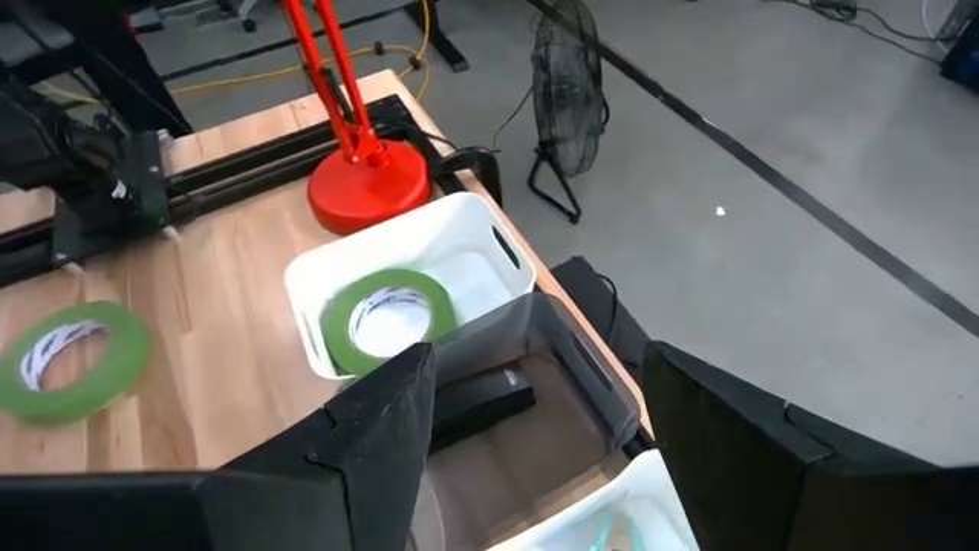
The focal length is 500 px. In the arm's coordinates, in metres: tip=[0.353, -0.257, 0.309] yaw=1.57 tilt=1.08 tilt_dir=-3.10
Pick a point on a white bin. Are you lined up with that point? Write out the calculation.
White bin: at (447, 239)
Spot straight below the gripper: below the image
Error right in the image: about -0.085 m
Error up in the image: about 0.316 m
Image right, in the arm's axes = (cos(yaw), sin(yaw)) = (cos(1.57), sin(1.57)) = (0.001, 1.000)
Image up, in the arm's axes = (-sin(yaw), cos(yaw)) = (-1.000, 0.001)
Move = error right * image right + error up * image up = -0.085 * (0.001, 1.000) + 0.316 * (-1.000, 0.001) = (-0.316, -0.085) m
New position = tip + move = (0.353, -0.257) + (-0.316, -0.085) = (0.037, -0.342) m
Length of the move = sqrt((-0.316)^2 + (-0.085)^2) = 0.327 m
Lined up (within 0.02 m)? 0.327 >= 0.02, so no
